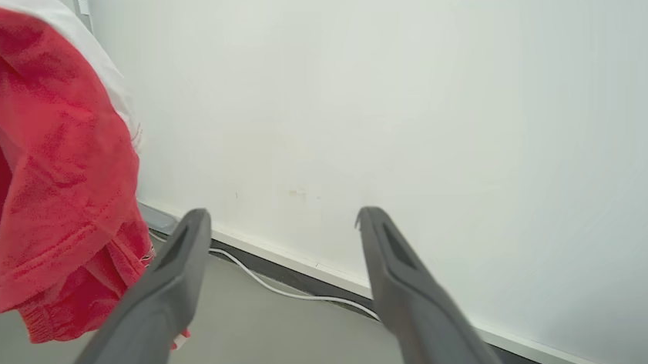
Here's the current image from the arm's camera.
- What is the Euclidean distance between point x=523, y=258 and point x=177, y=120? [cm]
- 52.1cm
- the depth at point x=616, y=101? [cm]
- 38.0cm
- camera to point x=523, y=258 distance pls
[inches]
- 18.7in
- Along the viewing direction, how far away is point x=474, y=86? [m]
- 0.421m
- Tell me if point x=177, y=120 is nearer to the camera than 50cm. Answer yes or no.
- No
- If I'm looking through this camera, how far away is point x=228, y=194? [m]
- 0.620m
